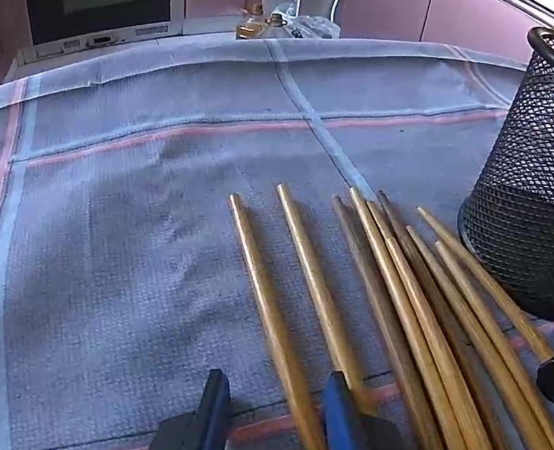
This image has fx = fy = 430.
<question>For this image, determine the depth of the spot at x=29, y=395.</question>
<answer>112 mm</answer>
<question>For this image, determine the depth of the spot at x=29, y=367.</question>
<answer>119 mm</answer>
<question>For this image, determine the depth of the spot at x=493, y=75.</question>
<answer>322 mm</answer>
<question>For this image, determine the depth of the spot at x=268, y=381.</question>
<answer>128 mm</answer>
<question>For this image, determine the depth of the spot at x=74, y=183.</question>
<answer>181 mm</answer>
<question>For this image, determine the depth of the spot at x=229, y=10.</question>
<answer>2207 mm</answer>
